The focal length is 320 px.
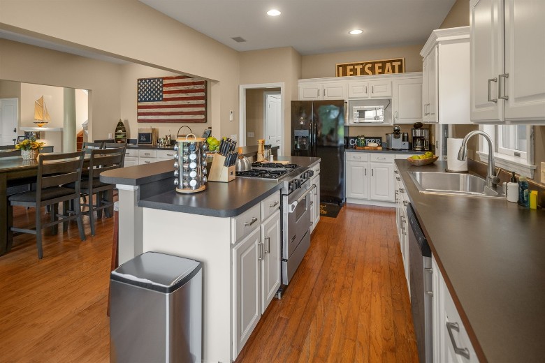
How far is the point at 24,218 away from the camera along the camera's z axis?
4484 mm

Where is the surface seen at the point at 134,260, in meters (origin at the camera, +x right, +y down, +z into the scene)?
(-0.72, 0.41, 1.66)

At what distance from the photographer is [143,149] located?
6227mm

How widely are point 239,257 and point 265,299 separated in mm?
571

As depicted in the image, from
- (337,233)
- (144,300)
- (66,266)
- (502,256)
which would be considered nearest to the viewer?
(502,256)

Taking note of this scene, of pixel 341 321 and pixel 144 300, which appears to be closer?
pixel 144 300

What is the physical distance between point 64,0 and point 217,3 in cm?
159

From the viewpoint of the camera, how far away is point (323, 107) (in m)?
5.40

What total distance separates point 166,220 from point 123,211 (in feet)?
0.90

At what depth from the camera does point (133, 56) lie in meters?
3.68

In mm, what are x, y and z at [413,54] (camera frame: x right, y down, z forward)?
(2452, -2210, 5500)

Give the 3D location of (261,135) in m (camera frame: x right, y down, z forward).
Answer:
(-0.24, -1.00, 6.93)

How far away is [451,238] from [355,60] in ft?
17.4

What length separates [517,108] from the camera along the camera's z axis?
1227 mm

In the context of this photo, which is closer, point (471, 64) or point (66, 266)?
point (471, 64)

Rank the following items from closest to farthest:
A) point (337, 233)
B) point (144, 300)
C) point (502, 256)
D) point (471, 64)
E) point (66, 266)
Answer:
point (502, 256) < point (144, 300) < point (471, 64) < point (66, 266) < point (337, 233)

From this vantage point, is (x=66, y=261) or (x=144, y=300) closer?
(x=144, y=300)

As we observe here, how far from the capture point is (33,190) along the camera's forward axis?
3590 millimetres

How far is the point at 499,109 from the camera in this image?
1.38 meters

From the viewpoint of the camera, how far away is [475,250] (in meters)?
1.12

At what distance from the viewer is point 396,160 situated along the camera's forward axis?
13.2 ft

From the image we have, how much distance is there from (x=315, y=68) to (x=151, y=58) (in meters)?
3.28

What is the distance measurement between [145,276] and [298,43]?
16.2ft
